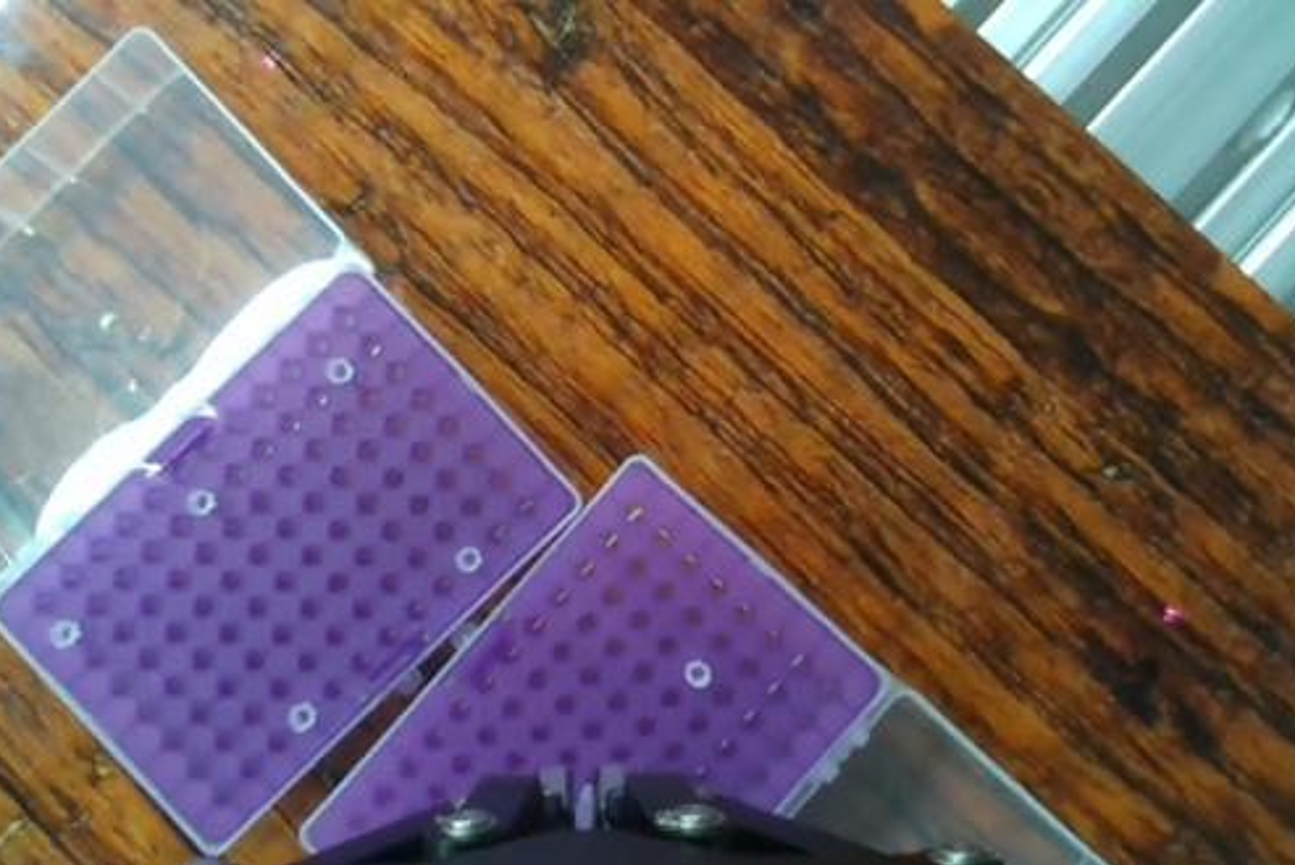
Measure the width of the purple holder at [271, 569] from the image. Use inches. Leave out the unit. 3.1
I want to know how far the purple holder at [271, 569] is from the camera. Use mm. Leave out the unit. 284
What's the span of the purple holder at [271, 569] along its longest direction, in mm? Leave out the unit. 122
